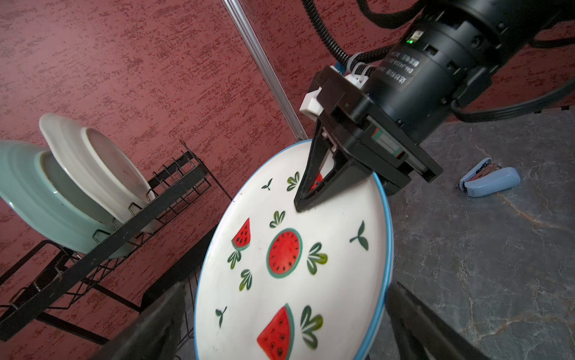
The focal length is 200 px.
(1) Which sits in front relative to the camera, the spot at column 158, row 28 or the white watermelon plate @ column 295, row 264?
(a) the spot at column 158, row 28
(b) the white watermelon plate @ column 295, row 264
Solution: (b) the white watermelon plate @ column 295, row 264
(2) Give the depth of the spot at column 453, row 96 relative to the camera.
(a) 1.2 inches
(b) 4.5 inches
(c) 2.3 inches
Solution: (b) 4.5 inches
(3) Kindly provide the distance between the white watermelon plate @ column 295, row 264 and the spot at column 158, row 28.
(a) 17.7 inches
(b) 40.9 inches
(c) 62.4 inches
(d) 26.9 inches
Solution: (d) 26.9 inches
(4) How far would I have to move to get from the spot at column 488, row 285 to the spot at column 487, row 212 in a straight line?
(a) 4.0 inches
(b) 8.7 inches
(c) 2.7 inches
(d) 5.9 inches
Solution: (a) 4.0 inches
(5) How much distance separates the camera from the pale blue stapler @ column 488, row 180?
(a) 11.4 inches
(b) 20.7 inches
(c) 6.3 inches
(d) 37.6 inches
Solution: (a) 11.4 inches
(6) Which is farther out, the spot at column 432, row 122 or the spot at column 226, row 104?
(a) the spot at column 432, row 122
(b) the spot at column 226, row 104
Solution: (b) the spot at column 226, row 104
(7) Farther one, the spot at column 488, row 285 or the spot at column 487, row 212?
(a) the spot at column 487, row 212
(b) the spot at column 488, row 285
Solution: (a) the spot at column 487, row 212
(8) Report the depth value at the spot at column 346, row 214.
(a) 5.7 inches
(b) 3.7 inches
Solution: (a) 5.7 inches
